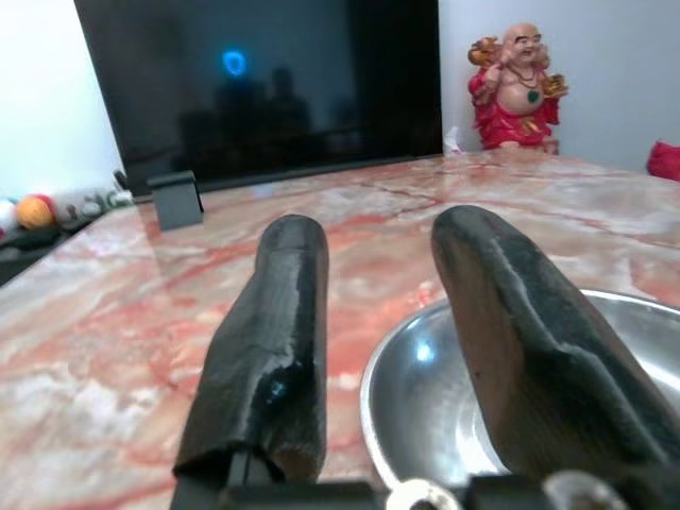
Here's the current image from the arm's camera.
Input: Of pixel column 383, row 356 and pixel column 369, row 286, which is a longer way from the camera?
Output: Pixel column 369, row 286.
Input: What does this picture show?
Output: It shows a gripper's two dark fingers over a marbled table with a shiny bowl, with a dark screen and a laughing Buddha figurine in the background.
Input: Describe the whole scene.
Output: Two dark gripper fingers reach out over a glossy tabletop with a red and white marbled pattern, and a shiny round bowl sits partly behind the right finger. At the back are a large dark screen and a laughing Buddha figurine in red, against a pale wall. A small dark grey box-like object stands near the screen, and some colourful round items are at the left edge.
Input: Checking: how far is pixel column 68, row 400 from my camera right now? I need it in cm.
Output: Around 27.5 cm.
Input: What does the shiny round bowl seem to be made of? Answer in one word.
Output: Metal
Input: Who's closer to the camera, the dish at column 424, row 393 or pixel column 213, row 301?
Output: The dish at column 424, row 393.
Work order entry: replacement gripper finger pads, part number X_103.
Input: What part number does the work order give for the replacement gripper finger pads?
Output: The part number given is X_103.
